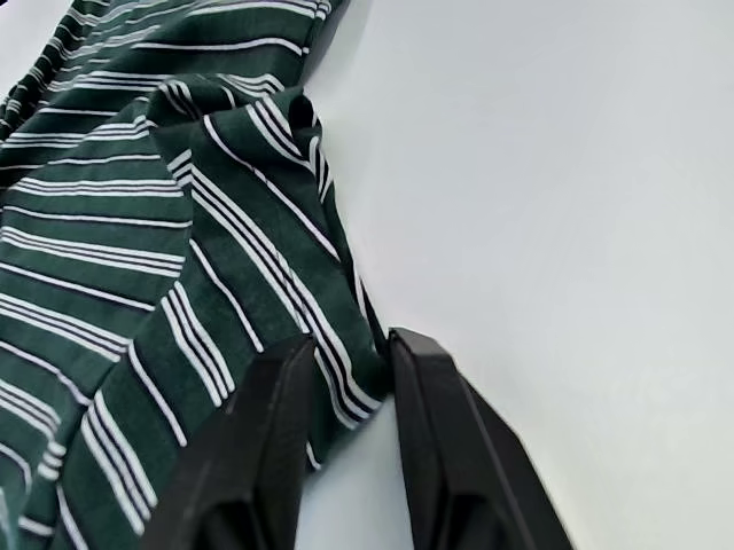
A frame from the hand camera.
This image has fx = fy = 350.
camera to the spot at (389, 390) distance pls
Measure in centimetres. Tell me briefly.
From the viewpoint of this photo, the spot at (389, 390) is 10.1 cm away.

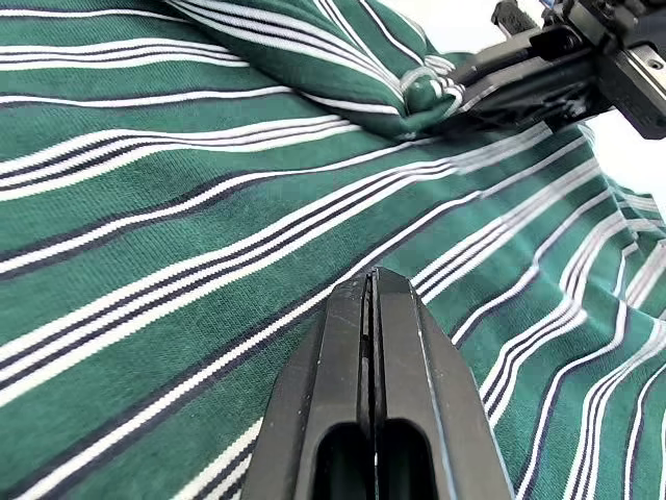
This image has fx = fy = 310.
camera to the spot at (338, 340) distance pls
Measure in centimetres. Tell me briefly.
From the viewpoint of this photo, the spot at (338, 340) is 6.7 cm away.

